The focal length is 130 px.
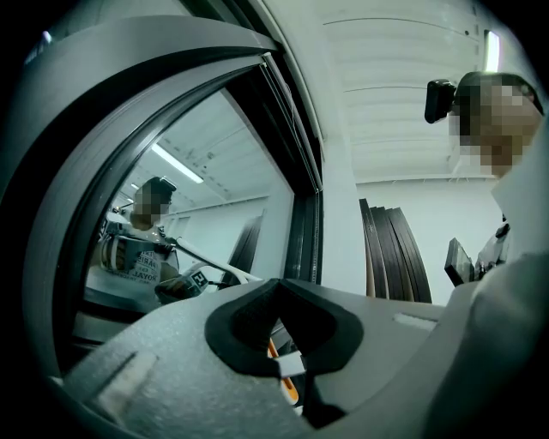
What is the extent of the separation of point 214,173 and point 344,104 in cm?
247.6

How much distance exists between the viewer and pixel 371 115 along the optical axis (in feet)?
3.412

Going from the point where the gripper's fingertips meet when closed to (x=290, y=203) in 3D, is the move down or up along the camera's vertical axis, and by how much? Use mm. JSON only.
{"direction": "up", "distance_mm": 147}

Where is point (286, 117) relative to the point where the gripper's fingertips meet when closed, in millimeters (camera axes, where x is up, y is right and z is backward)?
(456, 29, -341)

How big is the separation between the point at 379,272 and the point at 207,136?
248.8 centimetres

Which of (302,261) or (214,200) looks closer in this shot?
(302,261)

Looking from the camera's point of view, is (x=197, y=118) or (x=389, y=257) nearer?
(x=389, y=257)

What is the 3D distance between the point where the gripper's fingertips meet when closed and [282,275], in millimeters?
661

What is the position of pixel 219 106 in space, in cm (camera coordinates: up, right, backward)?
(135.8, -71.3, -122.9)

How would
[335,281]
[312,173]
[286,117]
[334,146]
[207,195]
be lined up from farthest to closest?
1. [207,195]
2. [334,146]
3. [312,173]
4. [335,281]
5. [286,117]

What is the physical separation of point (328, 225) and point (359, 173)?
1.657 meters

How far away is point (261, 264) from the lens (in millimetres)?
806

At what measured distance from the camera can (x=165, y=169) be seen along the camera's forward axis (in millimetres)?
2426

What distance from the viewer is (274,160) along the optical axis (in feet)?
2.252

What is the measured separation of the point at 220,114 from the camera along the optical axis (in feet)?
4.356

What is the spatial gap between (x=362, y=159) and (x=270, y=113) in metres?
1.765

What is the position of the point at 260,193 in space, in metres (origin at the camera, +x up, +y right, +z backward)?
(0.506, -0.361, -2.751)

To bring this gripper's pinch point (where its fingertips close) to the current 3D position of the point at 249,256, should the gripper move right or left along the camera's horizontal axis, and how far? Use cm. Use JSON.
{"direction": "left", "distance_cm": 26.3}

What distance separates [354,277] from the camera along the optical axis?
0.581m

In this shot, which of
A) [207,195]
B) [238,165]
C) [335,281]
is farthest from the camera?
[207,195]

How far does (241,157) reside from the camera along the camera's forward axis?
197.3cm

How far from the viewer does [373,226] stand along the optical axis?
71.2 centimetres

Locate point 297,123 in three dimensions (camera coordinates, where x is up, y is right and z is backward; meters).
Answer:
(0.414, 0.089, -0.495)

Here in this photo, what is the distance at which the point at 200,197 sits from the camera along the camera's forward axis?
3448 mm

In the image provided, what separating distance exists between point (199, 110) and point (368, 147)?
90.16 inches

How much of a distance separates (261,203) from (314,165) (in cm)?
205.7

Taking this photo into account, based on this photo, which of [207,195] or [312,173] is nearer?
[312,173]
